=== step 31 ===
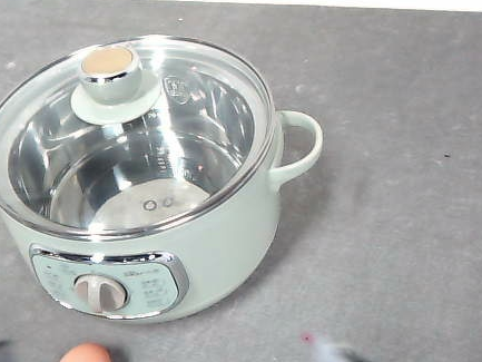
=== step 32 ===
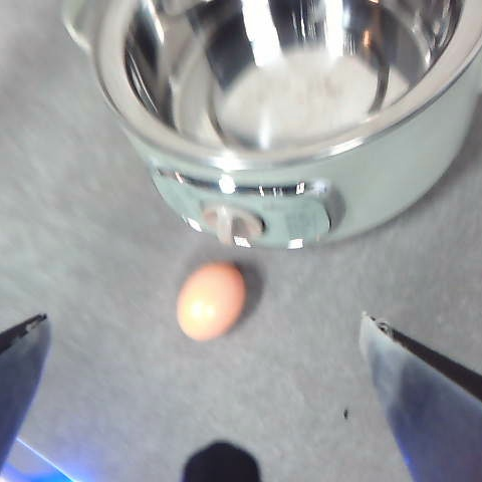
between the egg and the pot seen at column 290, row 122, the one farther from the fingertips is the pot.
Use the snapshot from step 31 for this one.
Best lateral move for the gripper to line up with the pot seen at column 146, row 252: left.
